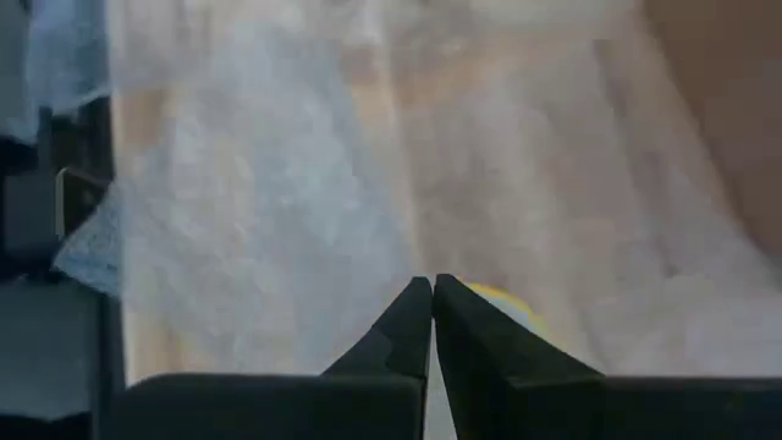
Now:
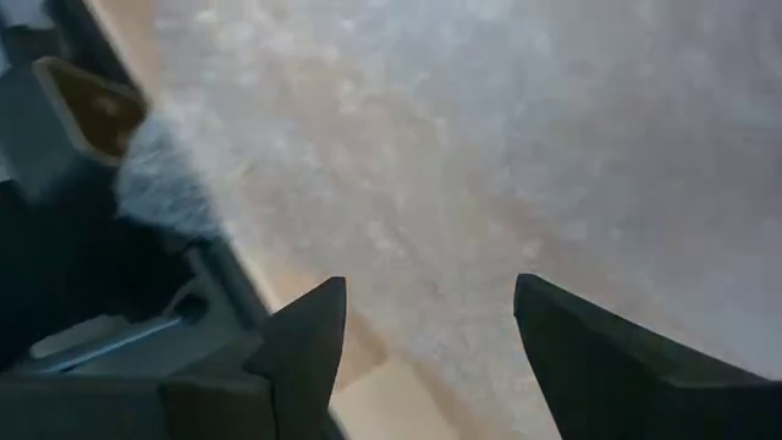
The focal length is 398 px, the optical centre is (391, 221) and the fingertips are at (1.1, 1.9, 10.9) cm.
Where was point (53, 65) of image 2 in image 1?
[67, 171]
